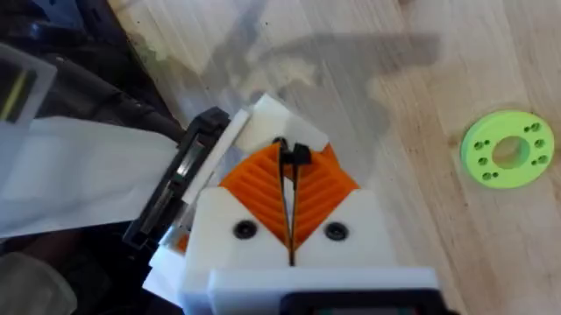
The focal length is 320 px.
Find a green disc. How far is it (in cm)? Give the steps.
Location: (507, 149)
Opposite edges: (507, 110), (507, 187)
Size in the image = 187 − 110 = 77 px
Actual size ≈ 8.5 cm
Distance = focal length × actual size ÷ size in the image = 320 × 8.5 ÷ 77 = 35.3 cm
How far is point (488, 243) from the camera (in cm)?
39.6
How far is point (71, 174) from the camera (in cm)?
14.9
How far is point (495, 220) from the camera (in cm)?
38.6
